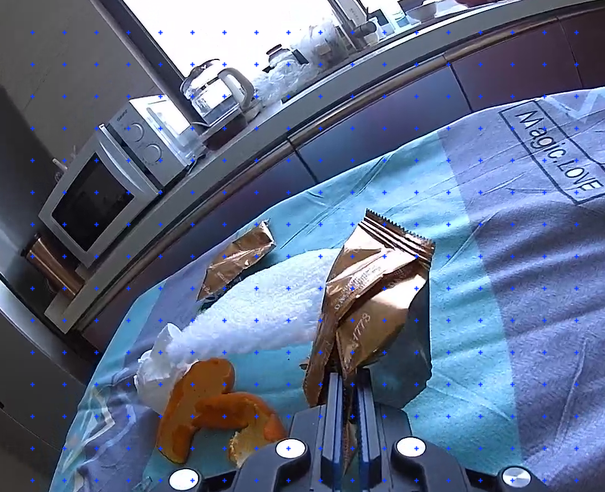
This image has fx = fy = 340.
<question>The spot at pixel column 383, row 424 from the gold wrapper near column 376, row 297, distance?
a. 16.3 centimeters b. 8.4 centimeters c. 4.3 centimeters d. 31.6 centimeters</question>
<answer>c</answer>
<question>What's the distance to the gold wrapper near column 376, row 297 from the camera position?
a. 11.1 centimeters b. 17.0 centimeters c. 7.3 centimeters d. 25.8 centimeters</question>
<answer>a</answer>
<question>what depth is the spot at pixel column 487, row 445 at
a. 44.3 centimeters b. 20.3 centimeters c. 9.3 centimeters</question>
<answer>c</answer>
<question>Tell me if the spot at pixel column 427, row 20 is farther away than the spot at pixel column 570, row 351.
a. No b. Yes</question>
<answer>b</answer>
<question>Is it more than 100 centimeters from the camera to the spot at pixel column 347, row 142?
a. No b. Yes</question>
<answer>a</answer>
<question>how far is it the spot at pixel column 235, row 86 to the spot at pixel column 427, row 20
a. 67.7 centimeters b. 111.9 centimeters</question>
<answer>a</answer>
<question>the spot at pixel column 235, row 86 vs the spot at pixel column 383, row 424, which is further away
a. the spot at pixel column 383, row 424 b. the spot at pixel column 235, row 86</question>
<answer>b</answer>
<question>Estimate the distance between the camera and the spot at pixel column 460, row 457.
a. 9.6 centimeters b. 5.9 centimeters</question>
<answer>a</answer>
